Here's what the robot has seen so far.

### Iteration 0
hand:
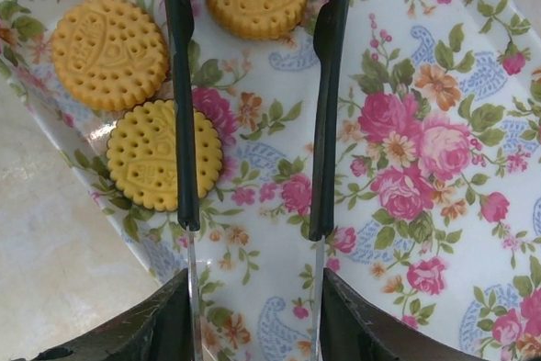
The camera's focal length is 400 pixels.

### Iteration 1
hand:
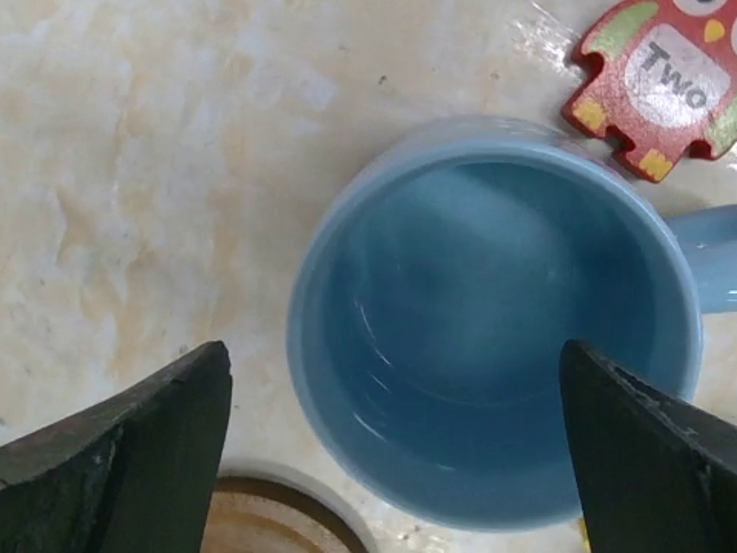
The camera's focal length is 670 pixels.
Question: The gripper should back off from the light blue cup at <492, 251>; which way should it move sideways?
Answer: left

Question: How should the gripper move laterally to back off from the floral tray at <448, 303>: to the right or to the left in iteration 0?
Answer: left

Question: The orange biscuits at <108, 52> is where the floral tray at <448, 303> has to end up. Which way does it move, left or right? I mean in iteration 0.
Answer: left

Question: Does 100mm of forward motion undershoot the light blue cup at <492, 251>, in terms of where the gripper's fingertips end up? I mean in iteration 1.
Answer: nope

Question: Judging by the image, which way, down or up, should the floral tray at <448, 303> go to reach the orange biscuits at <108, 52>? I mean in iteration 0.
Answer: up

